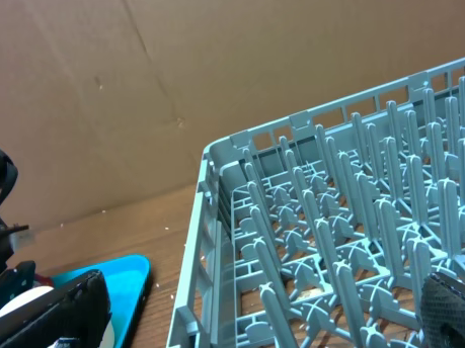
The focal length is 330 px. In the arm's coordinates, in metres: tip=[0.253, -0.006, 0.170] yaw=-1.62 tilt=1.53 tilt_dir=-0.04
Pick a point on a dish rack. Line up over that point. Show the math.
Dish rack: at (353, 250)
Spot straight below the gripper: below the image
Offset right in the image ≈ 0.039 m
Offset up in the image ≈ 0.177 m
Image right, in the arm's axes = (cos(yaw), sin(yaw)) = (cos(-1.62), sin(-1.62)) = (-0.049, -0.999)
Image up, in the arm's axes = (-sin(yaw), cos(yaw)) = (0.999, -0.049)
Move = offset right × image right + offset up × image up = 0.039 × (-0.049, -0.999) + 0.177 × (0.999, -0.049) = (0.175, -0.048) m
Target = tip + move = (0.253, -0.006) + (0.175, -0.048) = (0.428, -0.054) m
Length of the move = √(0.175² + (-0.048)²) = 0.181 m
Lined up already (within 0.02 m)? 0.181 ≥ 0.02, so no
